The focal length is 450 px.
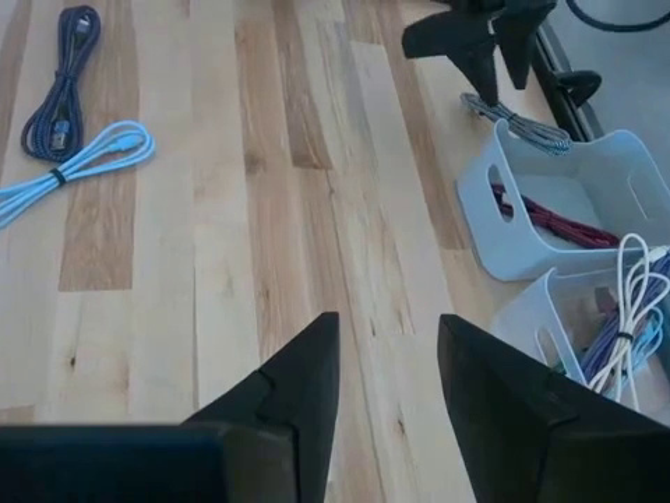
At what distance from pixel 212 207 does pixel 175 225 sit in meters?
0.033

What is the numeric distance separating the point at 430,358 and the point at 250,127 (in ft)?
0.845

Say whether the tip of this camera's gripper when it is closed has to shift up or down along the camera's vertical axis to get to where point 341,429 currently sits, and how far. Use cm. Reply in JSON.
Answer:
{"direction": "down", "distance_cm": 10.6}

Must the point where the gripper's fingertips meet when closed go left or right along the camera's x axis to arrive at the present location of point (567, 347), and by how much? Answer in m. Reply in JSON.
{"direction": "right", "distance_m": 0.150}

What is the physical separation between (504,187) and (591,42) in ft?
8.812

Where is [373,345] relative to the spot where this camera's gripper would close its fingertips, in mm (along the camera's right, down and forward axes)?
(17, 54, 251)

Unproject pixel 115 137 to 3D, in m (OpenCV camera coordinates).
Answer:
(-0.174, -0.090, 0.368)

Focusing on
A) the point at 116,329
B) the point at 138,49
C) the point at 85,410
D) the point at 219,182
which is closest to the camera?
the point at 85,410

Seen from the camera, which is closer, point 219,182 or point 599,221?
point 219,182

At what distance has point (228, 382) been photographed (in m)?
0.316

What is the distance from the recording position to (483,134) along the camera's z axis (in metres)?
0.513

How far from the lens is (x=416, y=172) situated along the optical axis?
457mm

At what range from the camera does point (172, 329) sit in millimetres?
322

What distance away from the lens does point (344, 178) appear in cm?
42.7

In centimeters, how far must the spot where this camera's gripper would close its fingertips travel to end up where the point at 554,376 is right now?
4.2

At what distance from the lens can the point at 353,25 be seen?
532 mm

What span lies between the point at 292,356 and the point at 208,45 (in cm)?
44.7

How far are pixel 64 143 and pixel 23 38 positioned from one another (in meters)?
0.120

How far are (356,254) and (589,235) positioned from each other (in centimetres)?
25.6

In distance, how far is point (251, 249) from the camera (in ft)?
1.204

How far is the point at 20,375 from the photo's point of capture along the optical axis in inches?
11.15

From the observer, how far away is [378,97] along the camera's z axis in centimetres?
49.0

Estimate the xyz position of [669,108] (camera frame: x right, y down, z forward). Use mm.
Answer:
(1804, -772, 2405)

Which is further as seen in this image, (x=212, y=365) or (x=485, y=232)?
(x=485, y=232)

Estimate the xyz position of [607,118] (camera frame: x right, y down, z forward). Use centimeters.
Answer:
(133.3, -65.1, 218.9)

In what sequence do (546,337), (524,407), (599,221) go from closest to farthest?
(524,407) → (546,337) → (599,221)

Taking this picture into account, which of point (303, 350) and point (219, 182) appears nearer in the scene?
point (303, 350)
